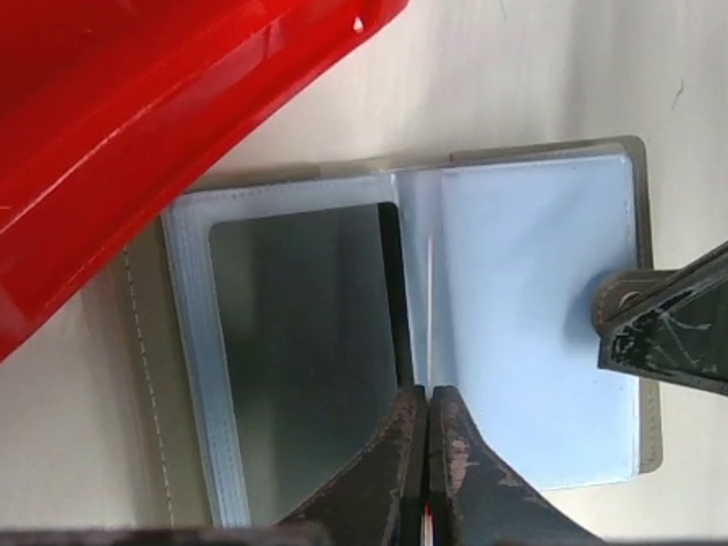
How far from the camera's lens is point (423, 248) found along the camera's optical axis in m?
0.190

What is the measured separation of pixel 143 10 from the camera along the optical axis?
0.155 meters

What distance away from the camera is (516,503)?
0.082 metres

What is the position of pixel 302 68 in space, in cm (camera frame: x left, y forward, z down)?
(1.2, 14.2, -4.0)

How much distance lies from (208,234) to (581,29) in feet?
0.577

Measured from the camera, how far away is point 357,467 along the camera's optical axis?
0.320ft

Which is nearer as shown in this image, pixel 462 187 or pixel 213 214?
pixel 213 214

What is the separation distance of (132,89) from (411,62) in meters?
0.111

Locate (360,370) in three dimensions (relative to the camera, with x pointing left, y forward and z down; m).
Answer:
(0.000, 0.179, 0.025)

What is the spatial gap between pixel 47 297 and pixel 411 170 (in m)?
0.107

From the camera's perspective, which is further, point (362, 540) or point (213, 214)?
point (213, 214)

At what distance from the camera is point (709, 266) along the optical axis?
6.40 inches

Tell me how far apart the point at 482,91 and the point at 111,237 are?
14.3 cm

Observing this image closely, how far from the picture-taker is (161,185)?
0.125 metres

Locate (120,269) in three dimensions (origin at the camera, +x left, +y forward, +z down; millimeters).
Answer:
(50, 153, 0)

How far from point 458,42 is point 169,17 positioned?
0.117 m

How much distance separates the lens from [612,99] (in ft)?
0.900

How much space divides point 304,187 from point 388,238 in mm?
27

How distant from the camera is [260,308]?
163 mm

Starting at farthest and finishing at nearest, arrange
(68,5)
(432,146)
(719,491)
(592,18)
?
(719,491), (592,18), (432,146), (68,5)

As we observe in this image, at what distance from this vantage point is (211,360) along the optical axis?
6.17 inches

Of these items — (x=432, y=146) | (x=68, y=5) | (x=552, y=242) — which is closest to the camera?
(x=68, y=5)
